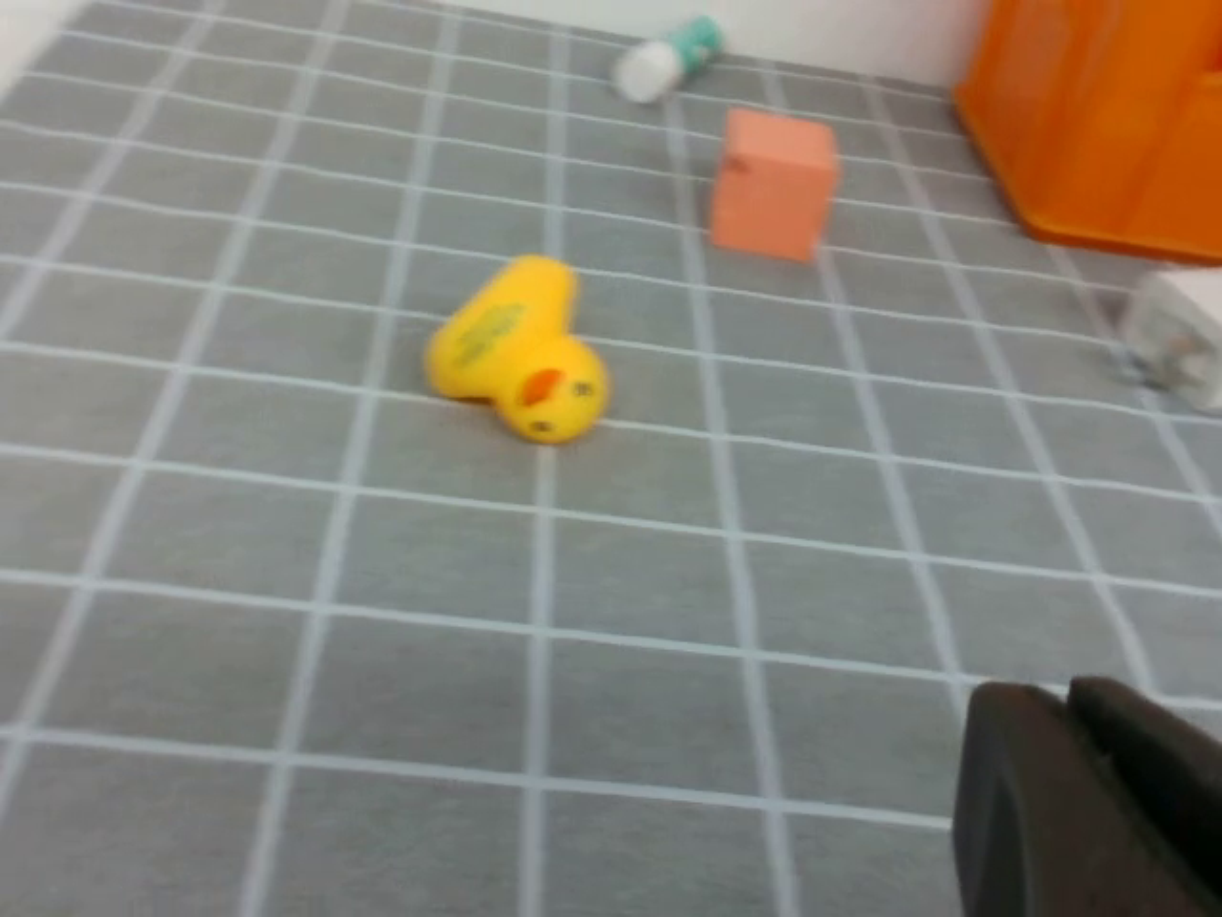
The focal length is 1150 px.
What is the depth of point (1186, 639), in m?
0.288
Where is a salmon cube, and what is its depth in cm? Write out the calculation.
Location: (774, 182)
Edges: (761, 253), (788, 118)
Apparent span = sqrt((788 - 761)^2 + (253 - 118)^2) = 138 px
True span ≈ 4.7 cm
Depth = focal length * true span / apparent span = 1150 * 4.7 / 138 = 39.2 cm
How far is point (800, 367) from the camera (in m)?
0.352
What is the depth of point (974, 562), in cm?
29.7
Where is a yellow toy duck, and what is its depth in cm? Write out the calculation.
Location: (518, 356)
Edges: (473, 296), (590, 426)
Apparent span = sqrt((590 - 473)^2 + (426 - 296)^2) = 175 px
True span ≈ 4.5 cm
Depth = focal length * true span / apparent span = 1150 * 4.5 / 175 = 29.6 cm
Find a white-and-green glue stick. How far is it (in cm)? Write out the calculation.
Location: (667, 58)
Edges: (654, 40), (683, 81)
Apparent span = sqrt((683 - 654)^2 + (81 - 40)^2) = 50 px
True span ≈ 2.0 cm
Depth = focal length * true span / apparent span = 1150 * 2.0 / 50 = 46.0 cm
